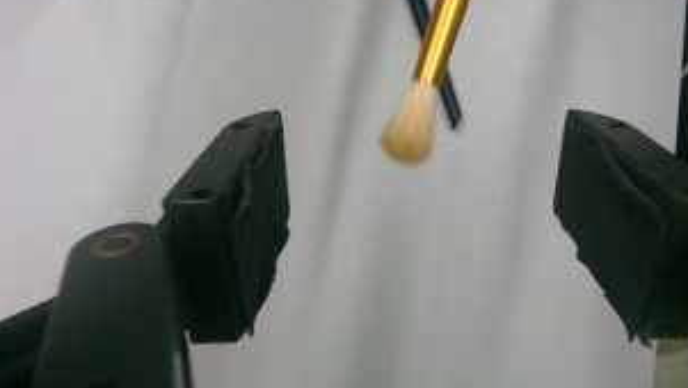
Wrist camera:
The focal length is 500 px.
Which one is less deep in the scene, the spot at pixel 426,309 or the brush @ 444,21? -> brush @ 444,21
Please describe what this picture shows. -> The picture shows the two dark jaws of an open gripper above a pale, slightly creased surface, with a brush that has a gold handle and cream bristles crossing a thin dark stick-like object.
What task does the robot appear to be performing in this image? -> Possibly reaching for a brush
